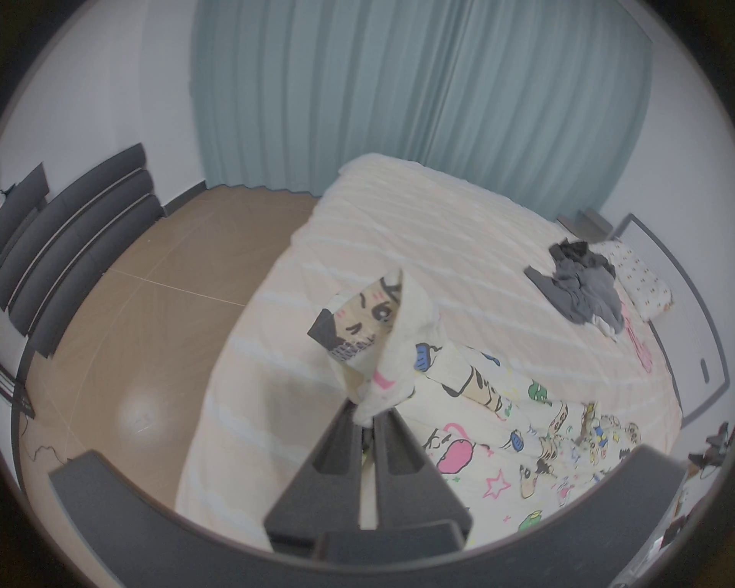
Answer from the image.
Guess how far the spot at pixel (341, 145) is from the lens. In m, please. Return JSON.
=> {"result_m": 1.099}
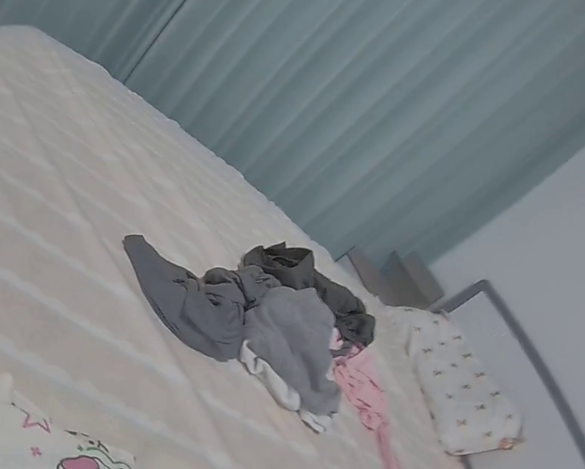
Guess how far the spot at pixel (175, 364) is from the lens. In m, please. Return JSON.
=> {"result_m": 0.403}
